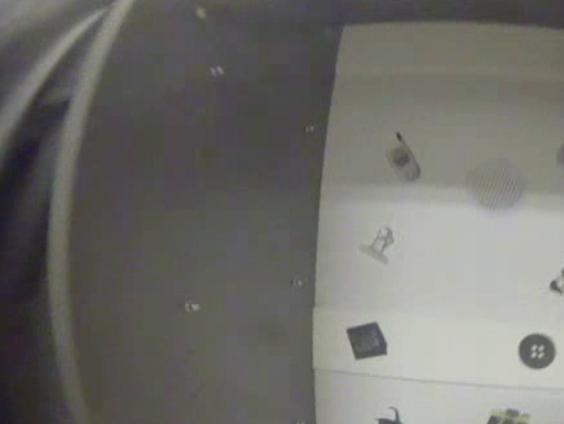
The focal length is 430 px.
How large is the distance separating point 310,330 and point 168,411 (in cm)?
22.6

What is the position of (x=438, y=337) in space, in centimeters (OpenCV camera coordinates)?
(15.1, 14.1, 38.1)

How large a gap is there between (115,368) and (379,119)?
14.51 inches

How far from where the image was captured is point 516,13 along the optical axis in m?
0.36

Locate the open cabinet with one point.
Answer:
(194, 244)

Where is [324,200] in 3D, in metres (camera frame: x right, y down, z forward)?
(0.045, -0.014, 0.456)

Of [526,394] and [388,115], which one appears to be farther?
[388,115]

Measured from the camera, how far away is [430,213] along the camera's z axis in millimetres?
406

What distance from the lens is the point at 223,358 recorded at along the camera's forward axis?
29.8cm

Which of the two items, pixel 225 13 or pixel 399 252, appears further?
pixel 399 252

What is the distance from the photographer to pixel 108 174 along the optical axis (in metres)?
0.21

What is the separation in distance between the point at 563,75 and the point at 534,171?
137mm

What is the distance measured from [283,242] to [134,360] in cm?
20.0

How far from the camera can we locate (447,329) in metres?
0.38

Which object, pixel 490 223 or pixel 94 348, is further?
pixel 490 223

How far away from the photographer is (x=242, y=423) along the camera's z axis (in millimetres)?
306

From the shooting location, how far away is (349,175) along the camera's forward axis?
449 mm

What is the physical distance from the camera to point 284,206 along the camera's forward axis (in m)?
0.39
